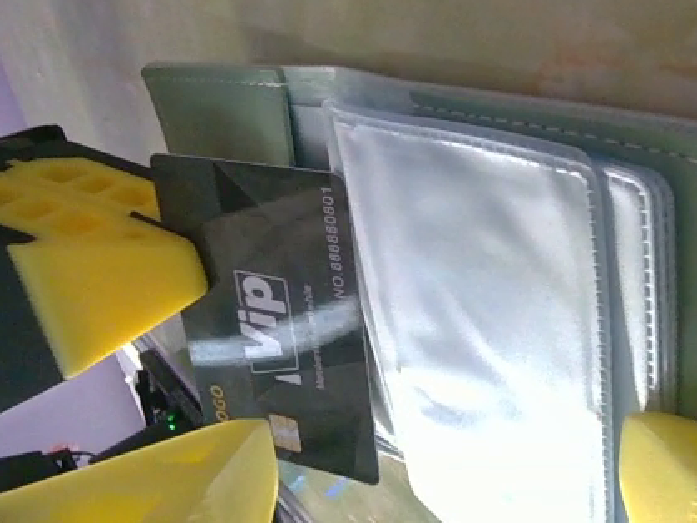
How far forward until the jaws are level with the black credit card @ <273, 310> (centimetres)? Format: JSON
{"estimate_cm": 5.9}

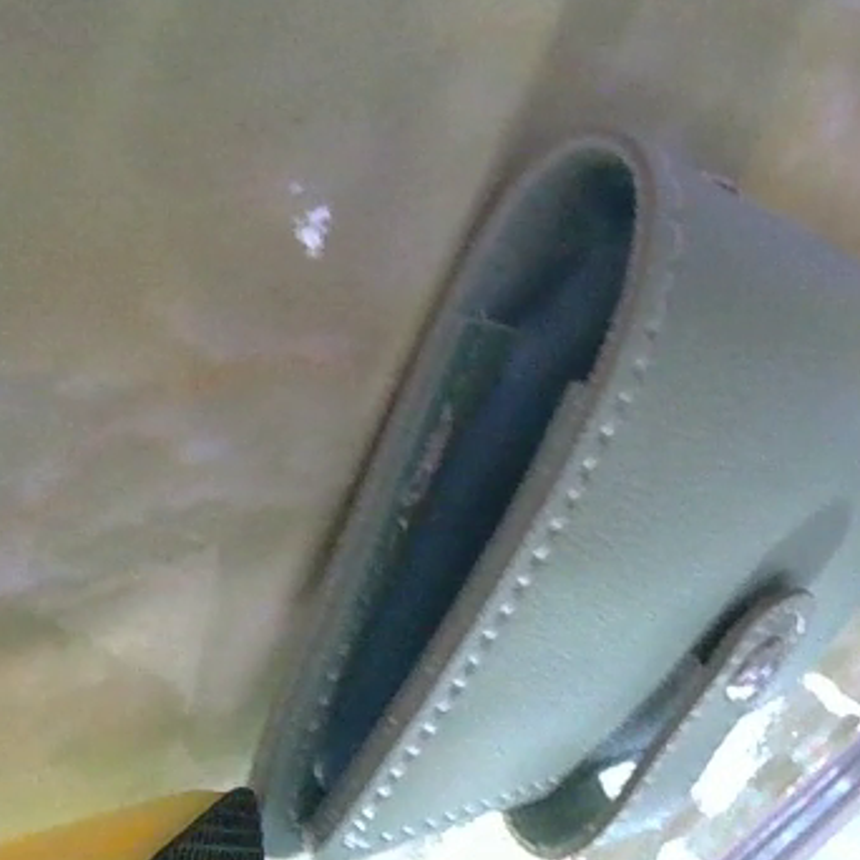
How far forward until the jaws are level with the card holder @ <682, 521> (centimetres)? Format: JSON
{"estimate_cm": 1.4}

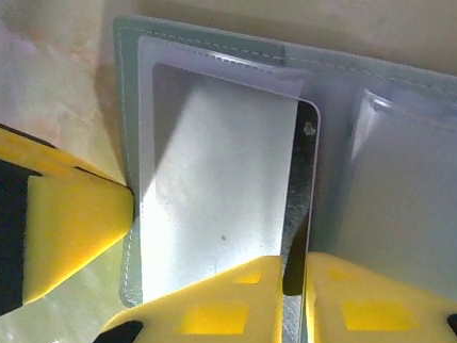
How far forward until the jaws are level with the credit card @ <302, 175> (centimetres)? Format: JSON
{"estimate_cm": 1.3}

